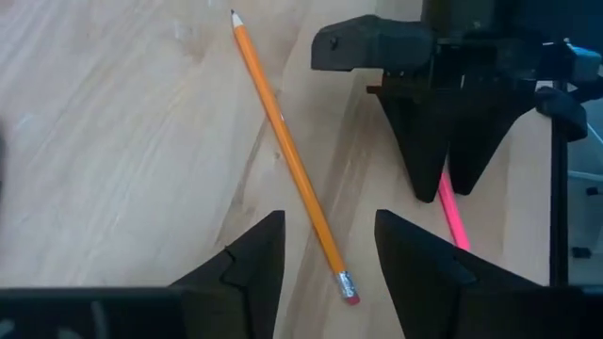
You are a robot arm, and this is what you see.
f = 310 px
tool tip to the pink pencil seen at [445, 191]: 13.0 cm.
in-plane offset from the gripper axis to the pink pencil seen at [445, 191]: Right: 8.6 cm, down: 2.7 cm.
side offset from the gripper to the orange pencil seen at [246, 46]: Left: 4.6 cm.
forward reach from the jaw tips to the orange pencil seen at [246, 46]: 10.6 cm.
